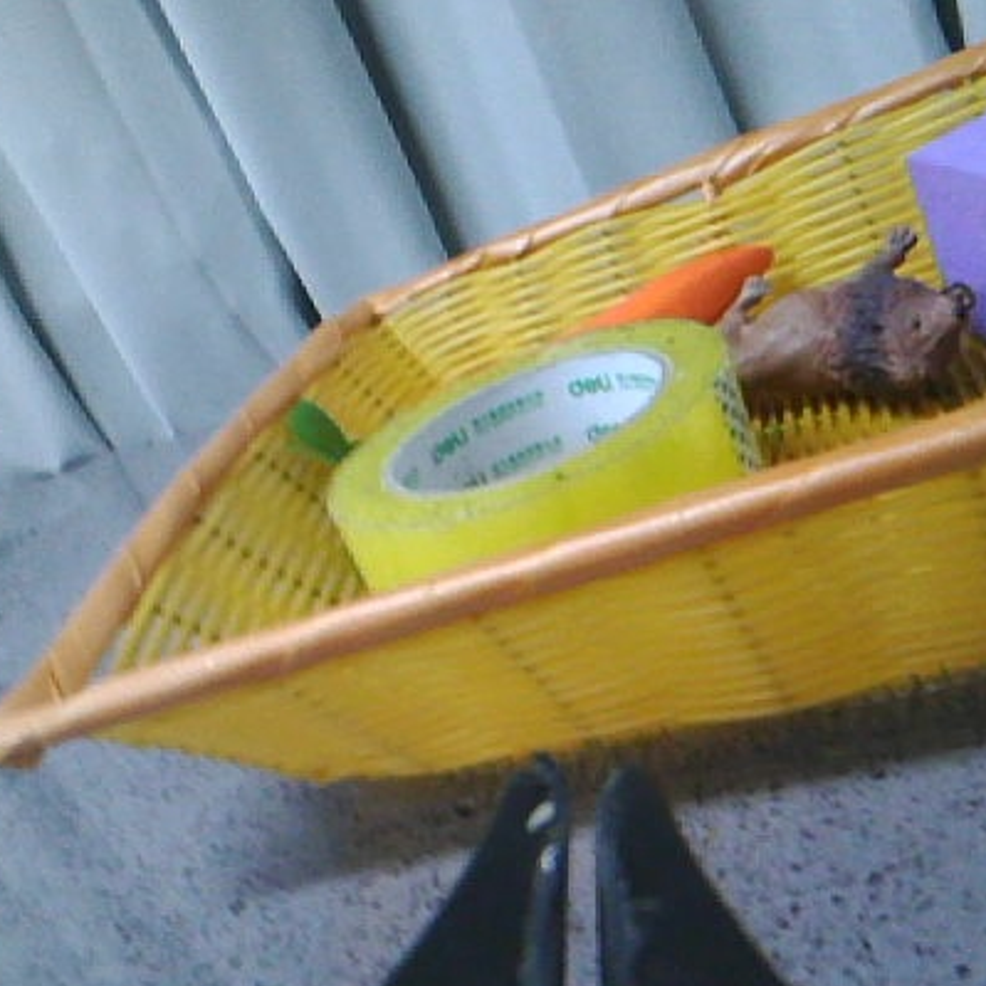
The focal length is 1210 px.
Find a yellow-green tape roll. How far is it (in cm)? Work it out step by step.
Location: (663, 426)
Edge pixels: (331, 518), (734, 381)
Size in the image = √((734 - 331)² + (518 - 381)²) = 426 px
Actual size ≈ 10.5 cm
Distance = focal length × actual size / size in the image = 1210 × 10.5 / 426 = 29.8 cm
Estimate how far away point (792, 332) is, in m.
0.37
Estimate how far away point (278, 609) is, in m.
0.34
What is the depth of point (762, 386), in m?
0.38
